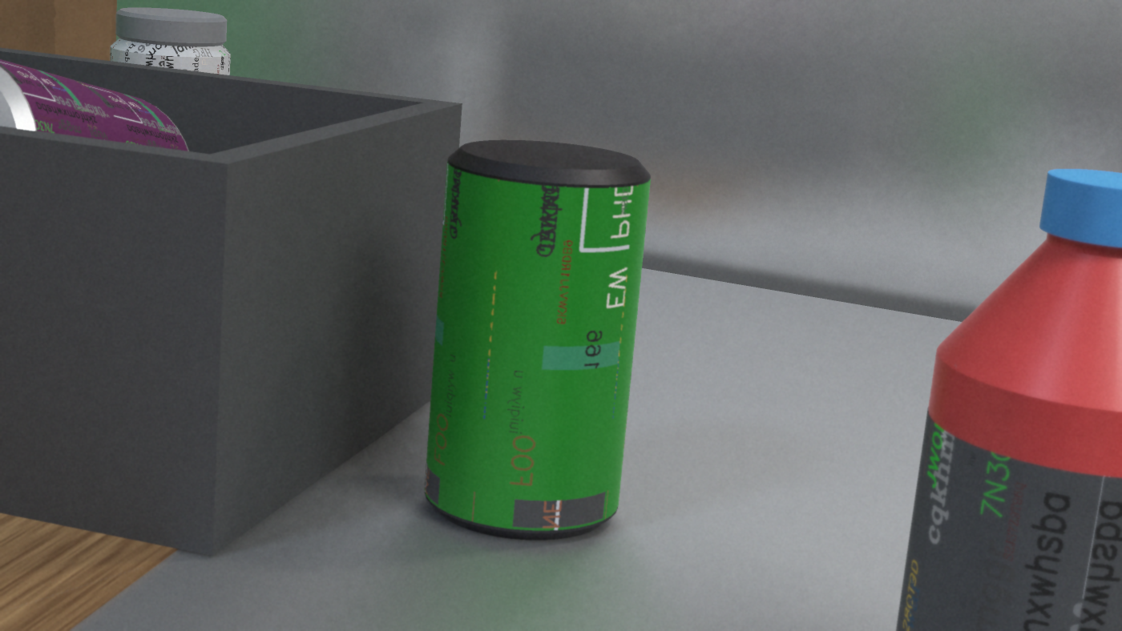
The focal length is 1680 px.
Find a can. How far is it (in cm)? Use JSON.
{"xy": [534, 336], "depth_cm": 52.4}
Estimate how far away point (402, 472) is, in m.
0.597
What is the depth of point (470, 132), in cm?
102.9
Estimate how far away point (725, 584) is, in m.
0.522
